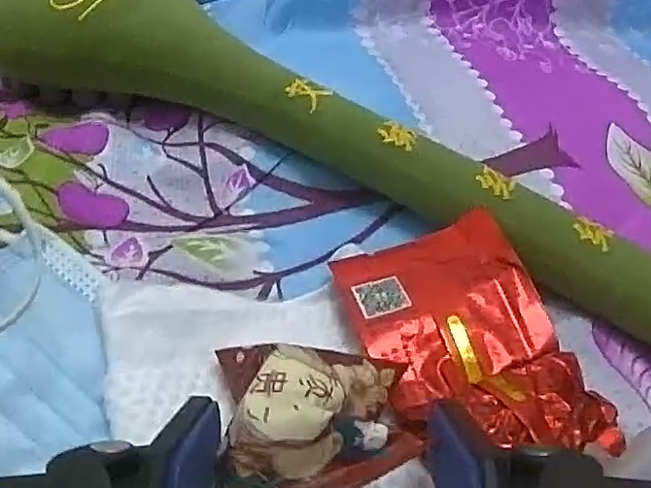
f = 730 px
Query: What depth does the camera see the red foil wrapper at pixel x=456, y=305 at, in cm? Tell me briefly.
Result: The red foil wrapper at pixel x=456, y=305 appears at a camera distance of 22.0 centimetres.
